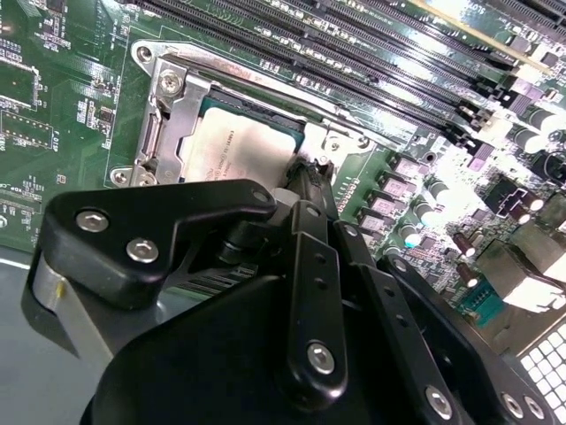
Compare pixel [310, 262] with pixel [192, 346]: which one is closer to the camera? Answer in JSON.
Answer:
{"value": "pixel [192, 346]"}
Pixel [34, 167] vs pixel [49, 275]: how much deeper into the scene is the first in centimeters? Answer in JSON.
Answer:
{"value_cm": 8.3}
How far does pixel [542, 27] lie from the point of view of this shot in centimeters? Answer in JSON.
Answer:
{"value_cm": 12.8}
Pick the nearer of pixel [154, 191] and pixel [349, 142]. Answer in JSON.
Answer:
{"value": "pixel [154, 191]"}
